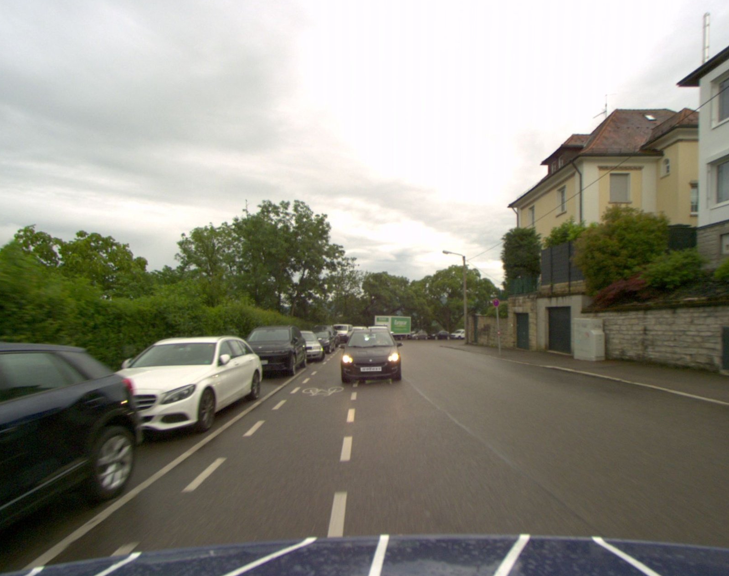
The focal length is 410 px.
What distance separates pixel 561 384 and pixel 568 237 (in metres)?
11.9

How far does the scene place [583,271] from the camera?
15.9 m

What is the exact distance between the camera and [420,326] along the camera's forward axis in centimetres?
7384

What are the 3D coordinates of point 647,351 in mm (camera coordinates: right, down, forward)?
(9192, 2063, 12782)

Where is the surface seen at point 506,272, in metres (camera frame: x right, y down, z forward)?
(9.33, -0.94, 26.62)

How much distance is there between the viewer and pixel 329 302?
58.7 meters

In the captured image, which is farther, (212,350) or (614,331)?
(614,331)

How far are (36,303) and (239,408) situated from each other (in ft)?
13.5

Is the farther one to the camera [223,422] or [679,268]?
[679,268]

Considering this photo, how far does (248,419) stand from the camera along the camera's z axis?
25.3 ft

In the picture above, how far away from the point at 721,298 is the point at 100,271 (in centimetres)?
3013

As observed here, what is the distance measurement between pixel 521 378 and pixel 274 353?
7.63 meters

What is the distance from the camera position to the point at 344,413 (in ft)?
25.6

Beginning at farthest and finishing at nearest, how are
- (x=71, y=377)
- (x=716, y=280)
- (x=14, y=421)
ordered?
1. (x=716, y=280)
2. (x=71, y=377)
3. (x=14, y=421)

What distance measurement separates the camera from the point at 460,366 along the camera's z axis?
16292mm

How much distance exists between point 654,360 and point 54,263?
3284cm

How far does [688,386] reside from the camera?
31.4 ft

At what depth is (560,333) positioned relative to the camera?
19.3 metres

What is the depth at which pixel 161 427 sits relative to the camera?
565 cm

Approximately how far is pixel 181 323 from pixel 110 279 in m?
19.9

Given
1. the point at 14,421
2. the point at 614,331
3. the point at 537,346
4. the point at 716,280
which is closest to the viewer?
the point at 14,421

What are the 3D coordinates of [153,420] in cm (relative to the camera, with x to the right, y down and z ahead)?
(-285, 181, 567)

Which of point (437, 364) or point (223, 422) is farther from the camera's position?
point (437, 364)
